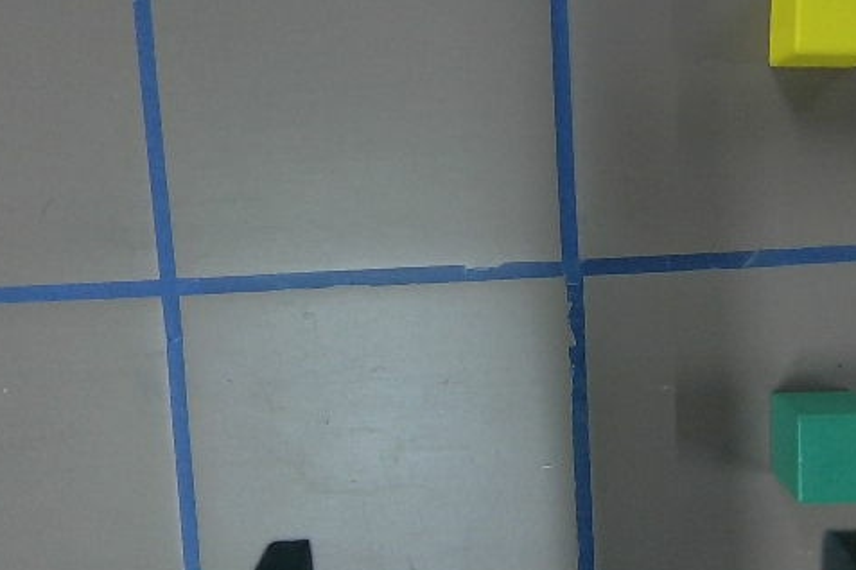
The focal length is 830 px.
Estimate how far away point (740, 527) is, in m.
0.498
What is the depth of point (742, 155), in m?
0.478
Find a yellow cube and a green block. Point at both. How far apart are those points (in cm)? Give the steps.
Yellow cube: pixel (833, 2), depth ~ 42.3 cm
Green block: pixel (828, 436), depth ~ 44.1 cm
Difference in the image plane ~ 22.5 cm
Depth difference = 44.1 - 42.3 = 1.8 cm
Distance = sqrt(difference in the image plane**2 + depth difference**2) = sqrt(22.5**2 + 1.8**2) = 22.6 cm
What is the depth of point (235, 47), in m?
0.479
